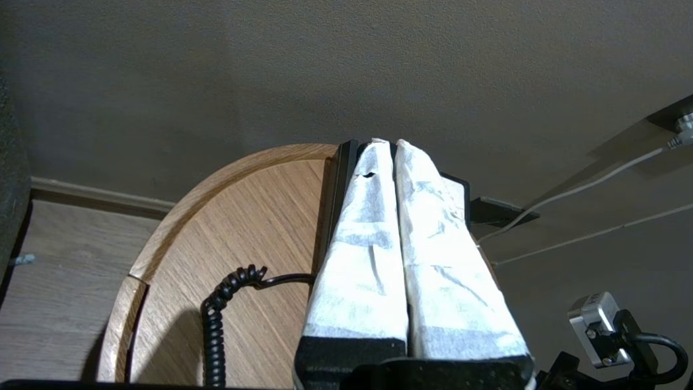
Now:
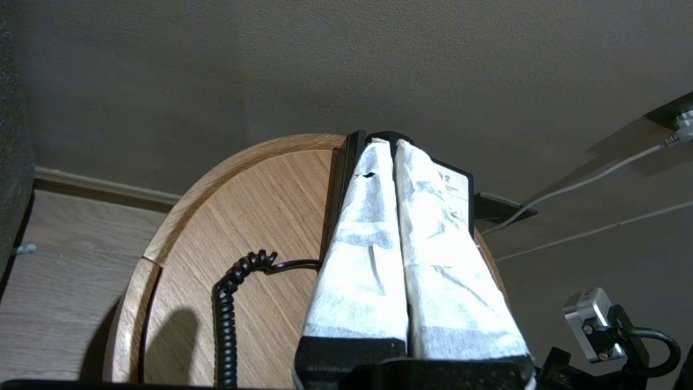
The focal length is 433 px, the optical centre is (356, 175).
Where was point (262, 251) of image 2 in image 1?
[252, 266]
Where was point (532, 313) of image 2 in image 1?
[537, 317]
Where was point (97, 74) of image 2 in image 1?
[88, 85]
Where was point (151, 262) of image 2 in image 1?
[137, 279]
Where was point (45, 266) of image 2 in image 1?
[44, 276]
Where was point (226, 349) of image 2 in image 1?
[215, 368]
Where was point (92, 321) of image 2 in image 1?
[92, 331]
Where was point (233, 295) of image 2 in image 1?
[222, 311]
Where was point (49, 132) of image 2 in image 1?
[44, 143]
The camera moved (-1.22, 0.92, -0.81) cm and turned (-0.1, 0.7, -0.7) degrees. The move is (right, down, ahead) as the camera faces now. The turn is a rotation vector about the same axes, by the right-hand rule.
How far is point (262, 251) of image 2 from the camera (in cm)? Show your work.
Match in image 1: (252, 266)
Lens distortion: small
Without the rotation = (252, 266) rotated by (0.1, -0.7, 0.7) degrees = (245, 264)
Parallax in x = 245 - 262 = -17 px
Pixels from centre = 245 - 356 = -111 px
Depth = (focal length · move right - pixels from centre · move ahead) / parallax = (433 · (-1.22) - (-111) · (-0.81)) / (-17) = (-528.26 - 89.91) / (-17) = -618.17 / (-17) = 36.4 cm
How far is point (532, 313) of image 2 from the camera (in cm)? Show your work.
Match in image 1: (537, 317)
Lens distortion: small
Without the rotation = (537, 317) rotated by (0.1, -0.7, 0.7) degrees = (529, 318)
Parallax in y = 318 - 313 = 5 px, too small to triangulate
Estimated depth ≈ 111.6 cm
